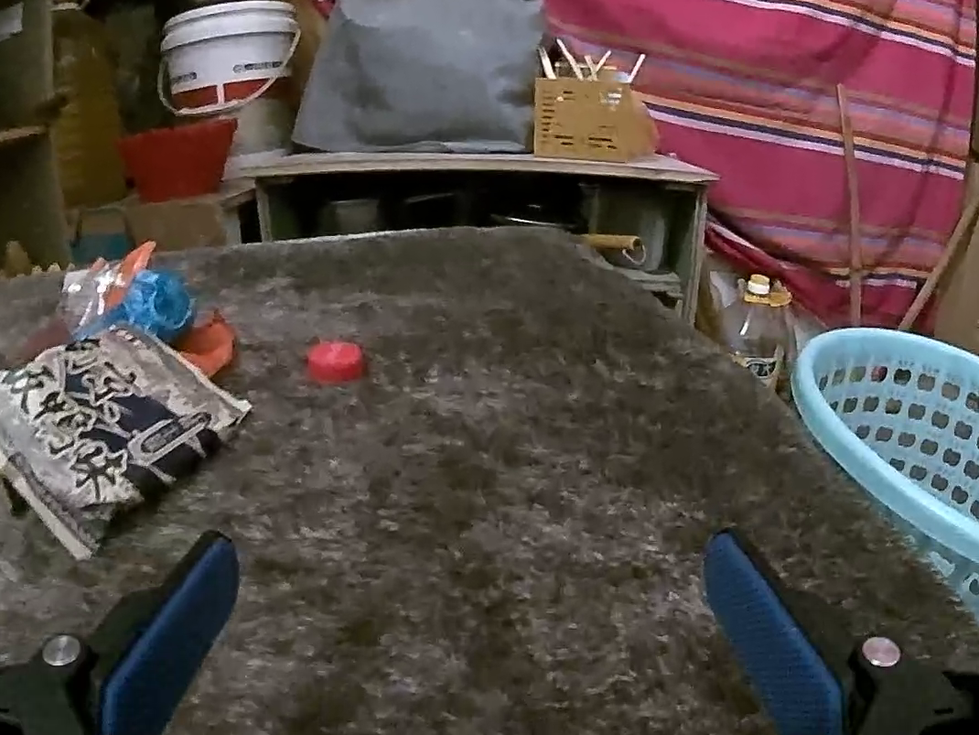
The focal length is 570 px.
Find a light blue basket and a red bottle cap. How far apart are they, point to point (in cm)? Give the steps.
Light blue basket: pixel (947, 486), depth ≈ 31.6 cm
Red bottle cap: pixel (337, 362), depth ≈ 29.1 cm
Offset in the image plane ≈ 45.4 cm
Depth offset = 31.6 - 29.1 = 2.5 cm
Straight-line distance = sqrt(offset in the image plane^2 + depth offset^2) = sqrt(45.4^2 + 2.5^2) = 45.5 cm
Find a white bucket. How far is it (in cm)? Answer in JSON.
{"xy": [225, 57], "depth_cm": 91.1}
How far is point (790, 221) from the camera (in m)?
1.193
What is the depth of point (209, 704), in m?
0.121
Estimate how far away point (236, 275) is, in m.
0.465
